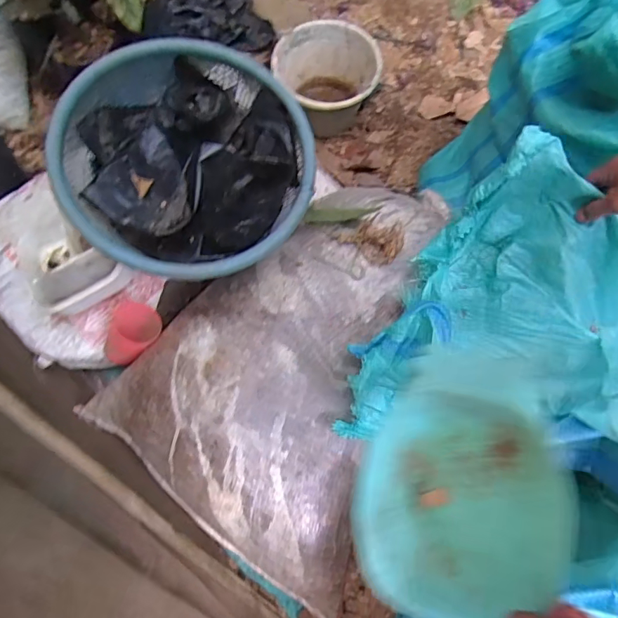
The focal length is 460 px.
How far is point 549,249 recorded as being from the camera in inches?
24.63

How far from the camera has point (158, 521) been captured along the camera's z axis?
0.570 m

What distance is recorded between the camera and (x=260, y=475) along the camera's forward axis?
2.141 ft

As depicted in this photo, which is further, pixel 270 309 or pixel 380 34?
pixel 380 34

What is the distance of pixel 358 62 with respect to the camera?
1.102 m

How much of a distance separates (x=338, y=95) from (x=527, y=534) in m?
1.107

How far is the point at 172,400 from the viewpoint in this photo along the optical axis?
66.7cm

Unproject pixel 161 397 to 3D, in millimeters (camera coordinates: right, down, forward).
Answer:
(-217, 130, 675)

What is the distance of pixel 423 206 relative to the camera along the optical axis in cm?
85.6

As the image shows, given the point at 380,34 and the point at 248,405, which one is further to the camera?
the point at 380,34

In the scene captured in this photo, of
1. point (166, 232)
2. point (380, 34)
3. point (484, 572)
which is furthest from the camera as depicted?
point (380, 34)

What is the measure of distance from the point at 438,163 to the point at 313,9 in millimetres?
727

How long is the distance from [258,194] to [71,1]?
64.6 cm

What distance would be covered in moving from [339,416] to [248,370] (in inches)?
6.22

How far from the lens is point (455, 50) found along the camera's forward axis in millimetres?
1214

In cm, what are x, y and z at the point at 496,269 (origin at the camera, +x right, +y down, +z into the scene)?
(27.5, -5.8, 67.3)

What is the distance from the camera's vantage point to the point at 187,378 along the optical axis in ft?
2.200

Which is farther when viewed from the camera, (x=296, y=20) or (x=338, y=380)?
(x=296, y=20)

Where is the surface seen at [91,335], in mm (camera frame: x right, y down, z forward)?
(-376, 45, 791)

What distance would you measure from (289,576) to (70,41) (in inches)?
43.63

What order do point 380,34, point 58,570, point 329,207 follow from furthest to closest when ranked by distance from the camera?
point 380,34 → point 329,207 → point 58,570

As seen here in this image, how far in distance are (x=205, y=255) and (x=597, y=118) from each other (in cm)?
60.9

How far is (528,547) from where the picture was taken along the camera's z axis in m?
0.371
